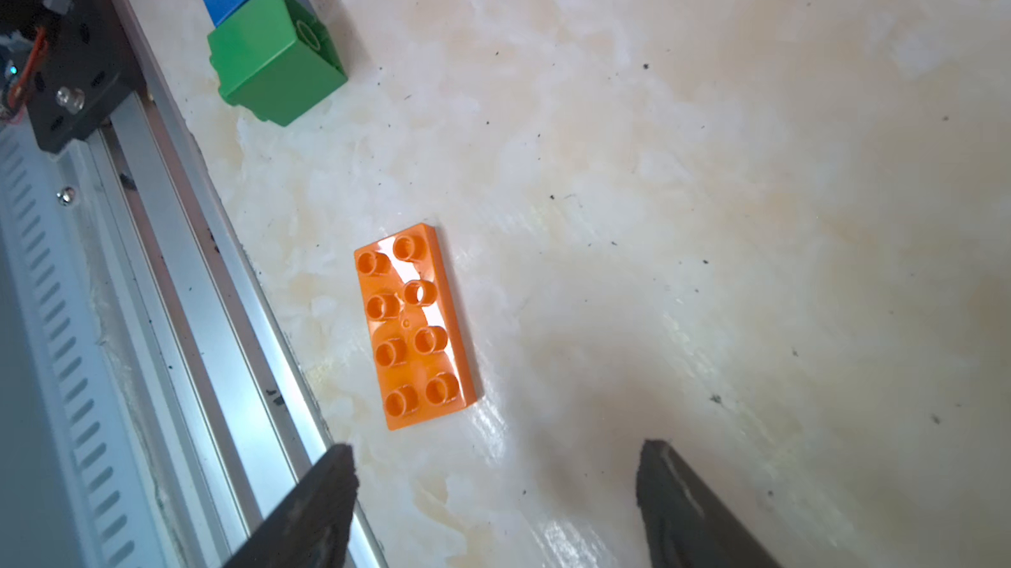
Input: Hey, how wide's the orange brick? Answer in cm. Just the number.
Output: 3.3
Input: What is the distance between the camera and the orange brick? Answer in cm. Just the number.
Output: 15.2
